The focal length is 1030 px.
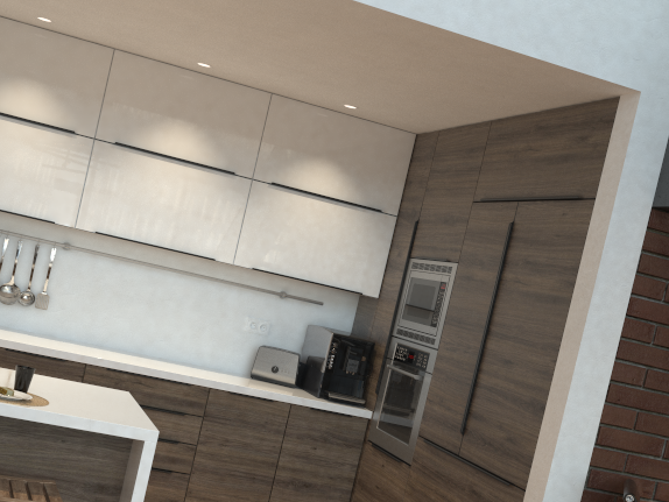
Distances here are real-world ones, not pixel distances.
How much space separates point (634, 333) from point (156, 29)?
2.44m

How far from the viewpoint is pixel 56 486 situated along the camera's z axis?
3338 mm

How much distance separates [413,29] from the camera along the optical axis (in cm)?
374

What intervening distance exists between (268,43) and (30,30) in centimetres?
146

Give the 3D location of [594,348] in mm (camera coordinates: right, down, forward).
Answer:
(967, 366, 3885)

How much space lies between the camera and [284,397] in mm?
5388

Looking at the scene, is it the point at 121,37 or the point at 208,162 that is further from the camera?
the point at 208,162

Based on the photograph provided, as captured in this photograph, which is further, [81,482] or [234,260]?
[234,260]

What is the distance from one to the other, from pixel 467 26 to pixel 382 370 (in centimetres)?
235

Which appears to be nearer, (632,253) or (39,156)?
(632,253)

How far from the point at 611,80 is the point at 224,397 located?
2.54m

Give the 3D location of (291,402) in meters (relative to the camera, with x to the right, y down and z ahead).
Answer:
(-0.22, 0.80, 5.40)

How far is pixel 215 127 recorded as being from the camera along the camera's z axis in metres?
5.51

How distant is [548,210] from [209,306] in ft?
7.42

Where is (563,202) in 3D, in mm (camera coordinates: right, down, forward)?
(917, -193, 4225)

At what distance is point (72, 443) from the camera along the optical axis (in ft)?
11.5

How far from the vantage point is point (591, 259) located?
12.9ft

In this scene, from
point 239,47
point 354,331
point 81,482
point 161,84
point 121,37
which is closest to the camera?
point 81,482

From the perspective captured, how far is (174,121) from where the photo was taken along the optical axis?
544 cm

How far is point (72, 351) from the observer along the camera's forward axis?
5.10 metres

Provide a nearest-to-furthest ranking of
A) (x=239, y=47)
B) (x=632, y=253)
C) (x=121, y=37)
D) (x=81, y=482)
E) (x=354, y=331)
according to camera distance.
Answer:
(x=81, y=482) → (x=632, y=253) → (x=239, y=47) → (x=121, y=37) → (x=354, y=331)

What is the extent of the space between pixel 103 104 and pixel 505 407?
258 cm

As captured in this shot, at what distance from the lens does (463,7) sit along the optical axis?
12.0 feet
